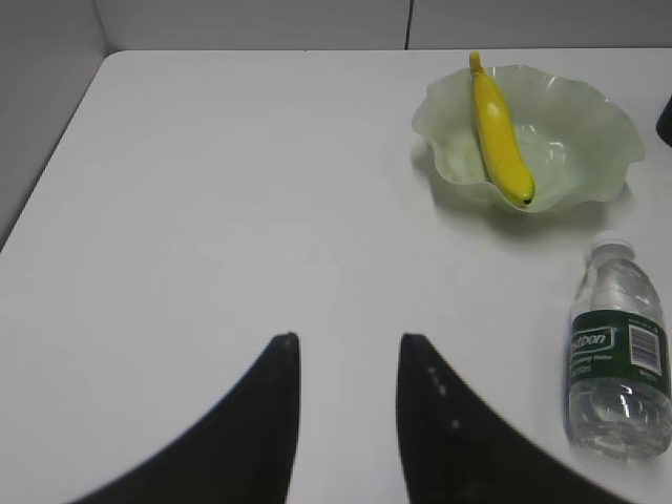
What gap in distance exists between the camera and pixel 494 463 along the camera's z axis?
0.07 metres

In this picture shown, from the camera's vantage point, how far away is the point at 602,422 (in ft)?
1.04

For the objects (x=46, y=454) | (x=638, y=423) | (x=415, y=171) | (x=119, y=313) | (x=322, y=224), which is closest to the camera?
(x=638, y=423)

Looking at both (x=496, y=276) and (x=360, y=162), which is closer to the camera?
(x=496, y=276)

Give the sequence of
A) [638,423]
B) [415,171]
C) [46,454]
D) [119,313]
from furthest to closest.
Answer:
[415,171] → [119,313] → [46,454] → [638,423]

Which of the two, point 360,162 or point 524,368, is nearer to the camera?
point 524,368

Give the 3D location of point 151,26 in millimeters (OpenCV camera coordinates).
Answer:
(-235, -263, 662)

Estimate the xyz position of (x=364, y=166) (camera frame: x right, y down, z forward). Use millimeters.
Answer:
(30, -69, 530)

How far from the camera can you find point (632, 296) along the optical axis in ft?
1.19

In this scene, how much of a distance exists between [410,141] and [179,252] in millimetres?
269

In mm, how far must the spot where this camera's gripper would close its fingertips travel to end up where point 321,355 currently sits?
270

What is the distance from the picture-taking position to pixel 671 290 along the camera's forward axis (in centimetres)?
42.8

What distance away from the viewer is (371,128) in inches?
22.58

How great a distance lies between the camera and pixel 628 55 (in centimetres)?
68.3

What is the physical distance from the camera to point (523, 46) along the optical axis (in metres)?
0.70

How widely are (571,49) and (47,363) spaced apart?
0.70 m

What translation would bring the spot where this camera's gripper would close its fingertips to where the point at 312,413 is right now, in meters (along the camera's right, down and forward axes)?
(-0.019, 0.088, 0.234)

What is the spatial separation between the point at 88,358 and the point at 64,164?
0.24 meters

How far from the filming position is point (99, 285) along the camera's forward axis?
16.76 inches

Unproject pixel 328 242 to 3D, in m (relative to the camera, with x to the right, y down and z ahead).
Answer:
(-0.007, 0.008, 0.460)

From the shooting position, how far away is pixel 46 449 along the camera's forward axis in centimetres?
33.6

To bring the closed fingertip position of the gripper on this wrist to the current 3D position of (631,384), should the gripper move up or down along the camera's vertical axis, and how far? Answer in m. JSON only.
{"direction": "down", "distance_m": 0.056}

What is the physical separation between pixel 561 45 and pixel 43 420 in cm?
71.4

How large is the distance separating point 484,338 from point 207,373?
0.21 metres

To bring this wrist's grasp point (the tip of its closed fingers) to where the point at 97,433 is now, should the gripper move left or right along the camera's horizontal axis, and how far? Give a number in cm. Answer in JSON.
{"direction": "left", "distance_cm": 16.1}

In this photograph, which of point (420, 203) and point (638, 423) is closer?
point (638, 423)
